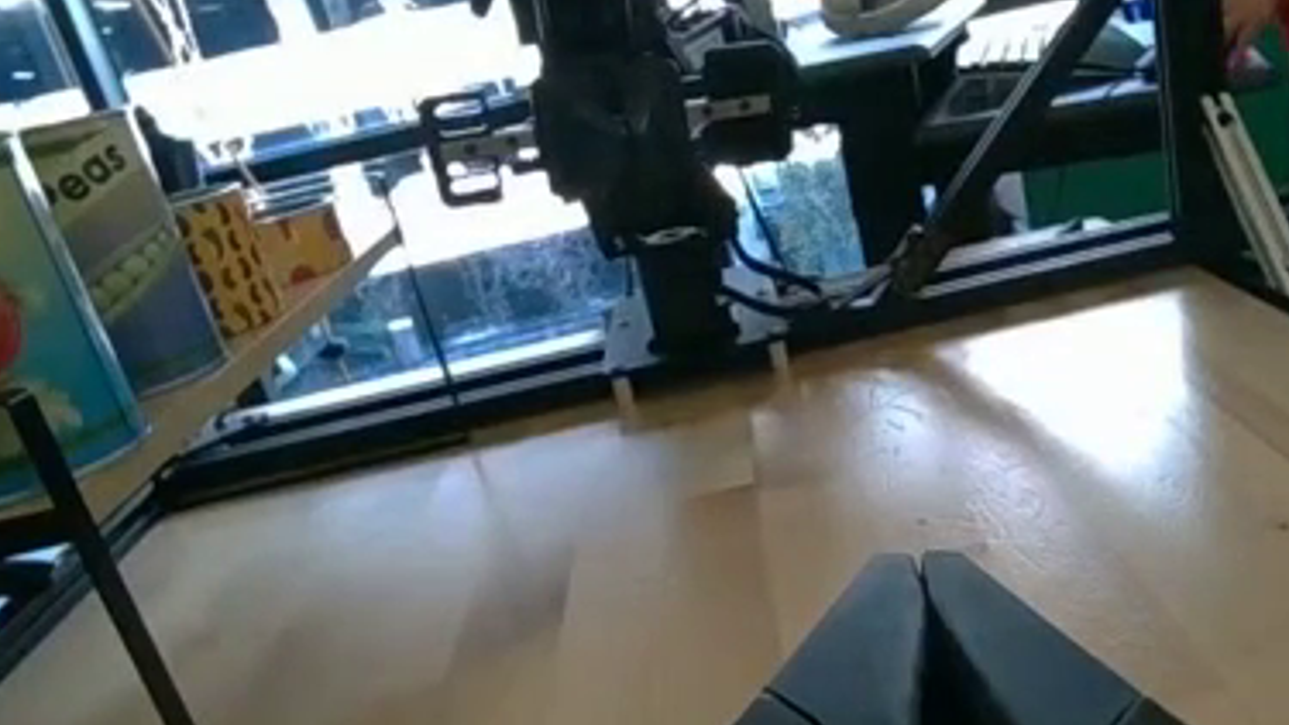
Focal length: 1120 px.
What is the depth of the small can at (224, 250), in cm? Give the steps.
Actual size ≈ 6.0 cm
Endpoints: (205, 196), (254, 332)
Size in pixels = √((254 - 205)² + (332 - 196)²) = 145 px
Depth = focal length · actual size / size in pixels = 1120 · 6.0 / 145 = 46.3 cm
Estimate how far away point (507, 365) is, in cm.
80.5
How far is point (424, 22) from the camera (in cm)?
288.6
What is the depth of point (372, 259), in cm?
62.7
